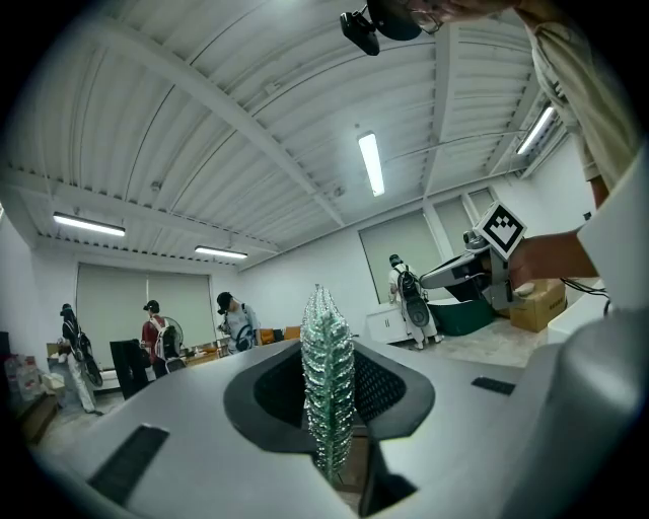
### how far apart the spot at <188, 277> and the spot at <215, 346>
A: 2.09 m B: 3.10 m C: 4.61 m D: 6.85 m
A

### How far off is the spot at <188, 277> from whoever took this picture?
A: 1.54 m B: 3.32 m C: 0.72 m
B

### Camera distance of the spot at <281, 330>?
A: 1.91 m B: 3.88 m C: 0.93 m
B

